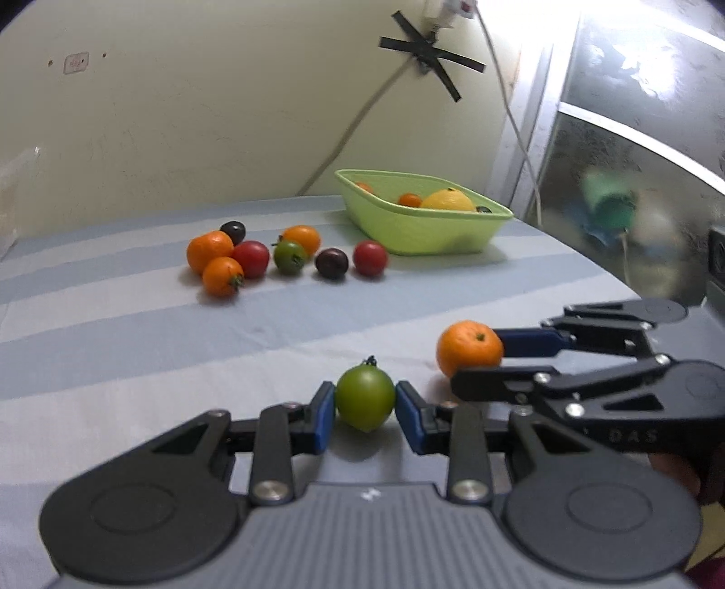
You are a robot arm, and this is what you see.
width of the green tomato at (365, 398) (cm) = 3
